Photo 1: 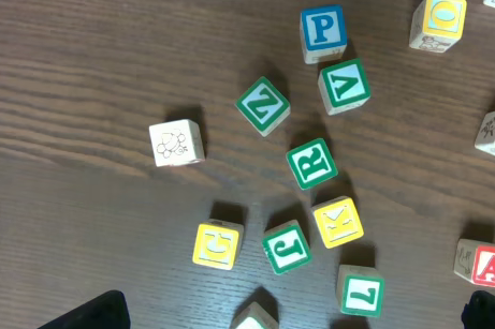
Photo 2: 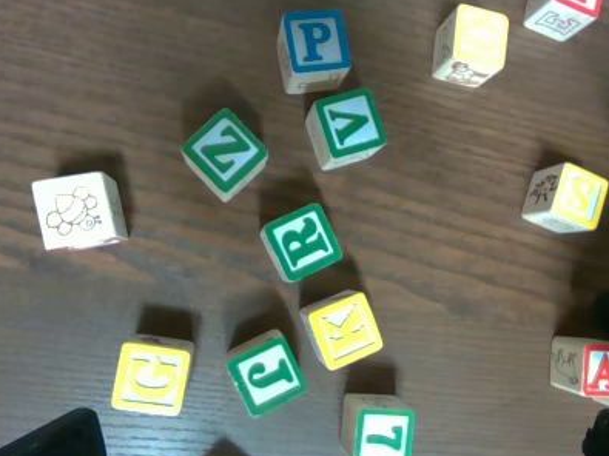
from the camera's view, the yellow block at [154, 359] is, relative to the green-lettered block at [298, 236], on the left.
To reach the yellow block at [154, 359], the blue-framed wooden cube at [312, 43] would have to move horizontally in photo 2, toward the left.
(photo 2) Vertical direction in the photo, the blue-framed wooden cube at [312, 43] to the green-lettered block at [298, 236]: down.
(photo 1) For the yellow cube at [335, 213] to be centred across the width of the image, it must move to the left.
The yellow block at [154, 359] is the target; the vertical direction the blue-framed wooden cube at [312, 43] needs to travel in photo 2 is down.
